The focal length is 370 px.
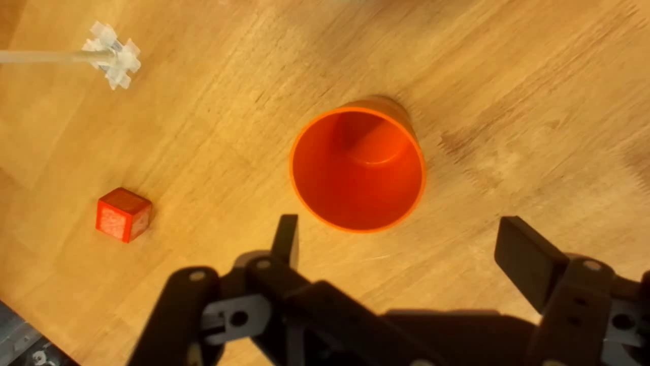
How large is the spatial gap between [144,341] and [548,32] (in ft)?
0.871

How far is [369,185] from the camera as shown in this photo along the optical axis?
270mm

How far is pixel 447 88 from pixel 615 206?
0.145 metres

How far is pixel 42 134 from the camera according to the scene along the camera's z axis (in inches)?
14.47

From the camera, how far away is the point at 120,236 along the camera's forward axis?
35.8cm

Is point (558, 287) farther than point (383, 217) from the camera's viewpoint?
No

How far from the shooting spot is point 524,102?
251mm

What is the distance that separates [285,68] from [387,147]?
9.8cm

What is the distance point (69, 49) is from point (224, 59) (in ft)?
0.479

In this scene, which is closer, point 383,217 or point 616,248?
point 383,217

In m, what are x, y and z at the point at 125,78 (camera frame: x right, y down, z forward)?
(-0.172, -0.091, 0.318)

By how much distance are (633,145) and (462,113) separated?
0.110 metres

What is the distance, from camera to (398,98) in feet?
0.886

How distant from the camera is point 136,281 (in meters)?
0.424

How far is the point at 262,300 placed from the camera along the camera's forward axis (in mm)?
110

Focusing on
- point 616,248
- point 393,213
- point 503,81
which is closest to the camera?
point 393,213

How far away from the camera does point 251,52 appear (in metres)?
0.283

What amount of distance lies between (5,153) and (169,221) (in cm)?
19.2

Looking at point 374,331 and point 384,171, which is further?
point 384,171

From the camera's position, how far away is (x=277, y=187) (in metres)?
0.326

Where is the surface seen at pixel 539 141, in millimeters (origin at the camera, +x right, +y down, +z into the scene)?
(147, -30, 259)

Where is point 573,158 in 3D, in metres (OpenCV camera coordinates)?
(0.170, -0.018, 0.258)

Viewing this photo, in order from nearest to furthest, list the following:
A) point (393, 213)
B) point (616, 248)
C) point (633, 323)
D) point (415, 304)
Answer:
point (633, 323) < point (393, 213) < point (616, 248) < point (415, 304)
